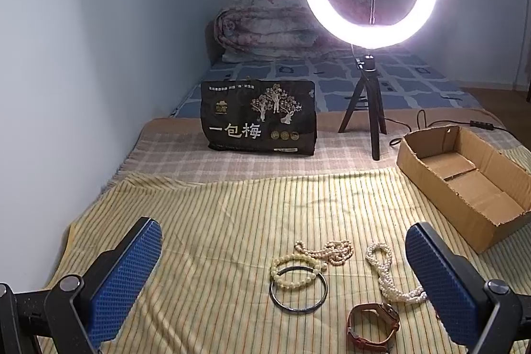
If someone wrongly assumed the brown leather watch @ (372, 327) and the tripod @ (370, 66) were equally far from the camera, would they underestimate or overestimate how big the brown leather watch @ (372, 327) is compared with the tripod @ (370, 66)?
Overestimate.
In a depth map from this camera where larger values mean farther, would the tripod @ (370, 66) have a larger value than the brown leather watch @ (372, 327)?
Yes.
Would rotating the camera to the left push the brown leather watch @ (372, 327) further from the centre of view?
Yes.
